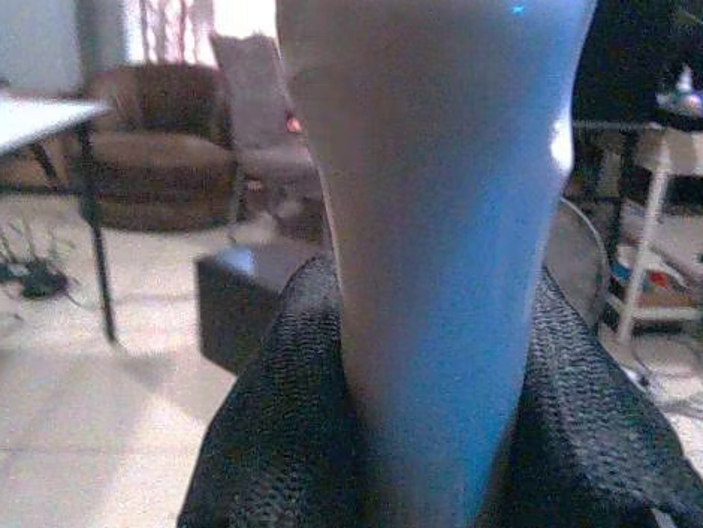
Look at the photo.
Input: What is the depth value of the spot at pixel 325,344 (cm)?
Output: approx. 6.7 centimeters
Input: Looking at this photo, what's the depth of the spot at pixel 344,418 (cm)?
Output: approx. 6.2 centimeters
Input: Estimate, in the real 3D scene, the distance from the spot at pixel 344,418 to the spot at pixel 392,504. Report lengths in cm.
Output: approx. 1.3 centimeters
Input: How far is the spot at pixel 569,389 located from the spot at pixel 334,373 (cm)?
Output: approx. 2.5 centimeters
